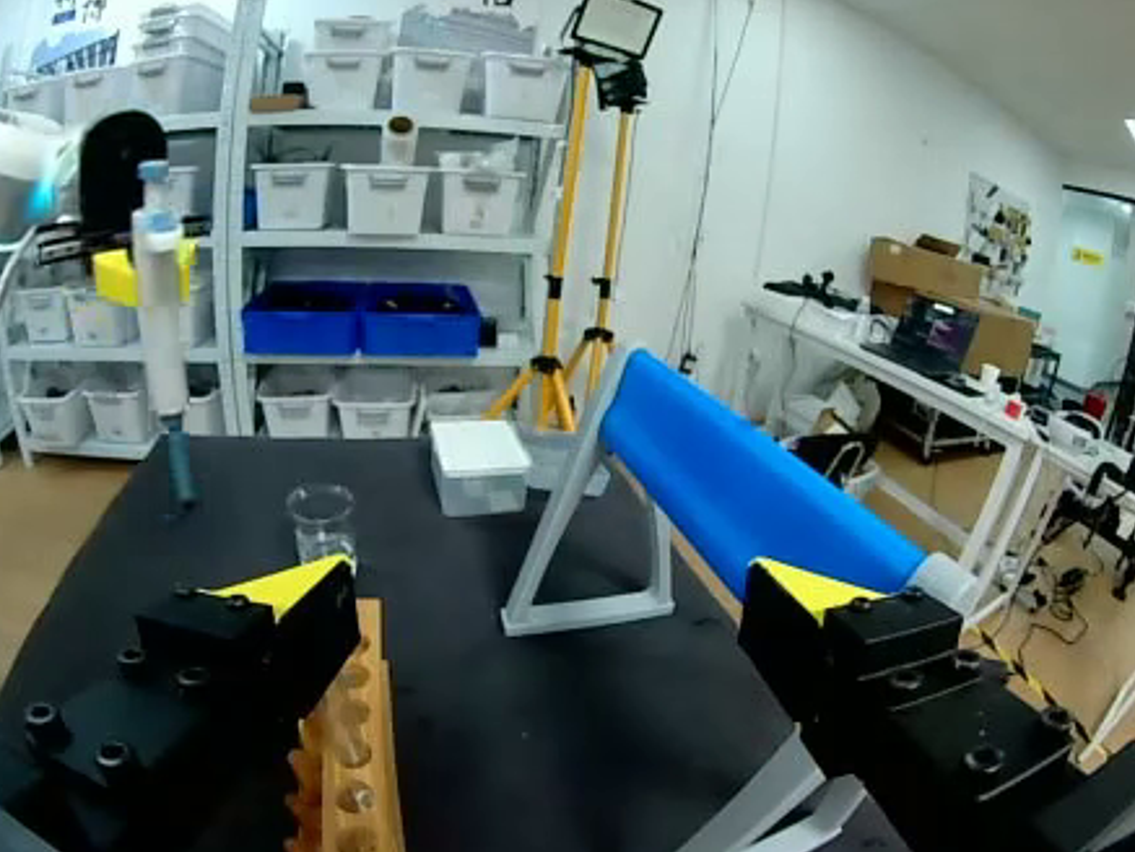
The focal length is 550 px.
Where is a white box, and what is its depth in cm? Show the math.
Position in the image: (481, 466)
Endpoints: (432, 468), (528, 468)
Size in pixels = 528 - 432 = 96 px
Physical size ≈ 11.0 cm
Distance from the camera = focal length × physical size / size in pixels = 550 × 11.0 / 96 = 63.0 cm
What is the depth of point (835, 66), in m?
2.486
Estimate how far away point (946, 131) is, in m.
2.821
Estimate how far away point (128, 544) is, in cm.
45.0
